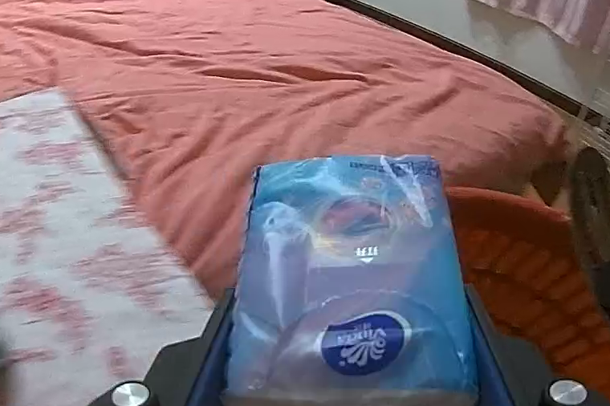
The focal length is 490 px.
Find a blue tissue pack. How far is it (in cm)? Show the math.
Location: (351, 311)
Edge pixels: (236, 297), (463, 288)
Size in pixels = sqrt((463 - 236)^2 + (297 - 288)^2) = 227 px
Actual size ≈ 4.9 cm
Distance = focal length * actual size / size in pixels = 490 * 4.9 / 227 = 10.6 cm
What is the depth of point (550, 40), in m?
2.319
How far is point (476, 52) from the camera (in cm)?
265.5
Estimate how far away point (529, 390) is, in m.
0.077
